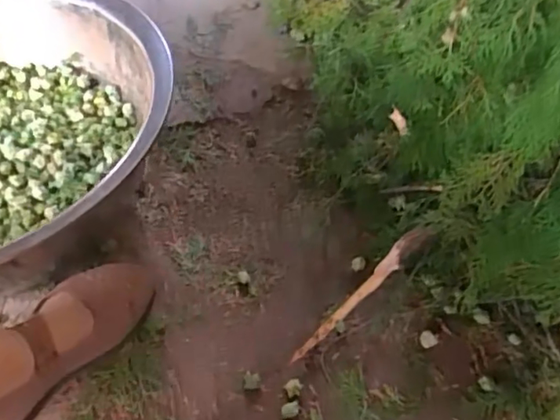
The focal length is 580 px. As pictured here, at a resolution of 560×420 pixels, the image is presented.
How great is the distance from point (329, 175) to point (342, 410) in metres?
0.291

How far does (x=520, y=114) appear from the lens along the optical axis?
1.790 feet

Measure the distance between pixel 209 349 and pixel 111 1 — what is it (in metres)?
0.434

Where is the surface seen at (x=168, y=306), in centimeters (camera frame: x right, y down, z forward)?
(-11.7, 10.2, 61.1)

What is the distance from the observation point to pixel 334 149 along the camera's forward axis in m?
0.759

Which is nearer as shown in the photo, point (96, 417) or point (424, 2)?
point (96, 417)

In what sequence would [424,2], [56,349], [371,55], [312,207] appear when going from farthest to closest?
[371,55], [312,207], [424,2], [56,349]

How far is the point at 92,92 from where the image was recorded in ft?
2.449

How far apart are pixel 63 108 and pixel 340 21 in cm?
42.5

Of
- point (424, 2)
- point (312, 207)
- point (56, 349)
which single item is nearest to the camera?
point (56, 349)

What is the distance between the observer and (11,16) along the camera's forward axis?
2.476ft

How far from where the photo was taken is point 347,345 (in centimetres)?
58.6

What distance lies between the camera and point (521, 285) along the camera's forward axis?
52.5 centimetres

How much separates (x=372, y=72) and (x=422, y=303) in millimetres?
347

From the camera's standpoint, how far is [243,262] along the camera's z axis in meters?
0.668

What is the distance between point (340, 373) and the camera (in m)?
0.567

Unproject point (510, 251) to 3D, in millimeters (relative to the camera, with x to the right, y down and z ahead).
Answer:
(209, 38, 528)

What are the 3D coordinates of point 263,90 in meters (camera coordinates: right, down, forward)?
(-0.023, -0.174, 0.848)

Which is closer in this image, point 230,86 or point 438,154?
point 438,154

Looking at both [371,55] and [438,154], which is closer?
[438,154]

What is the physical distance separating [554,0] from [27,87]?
0.624m

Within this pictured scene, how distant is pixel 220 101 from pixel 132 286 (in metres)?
0.353

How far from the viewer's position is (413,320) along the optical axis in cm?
59.7
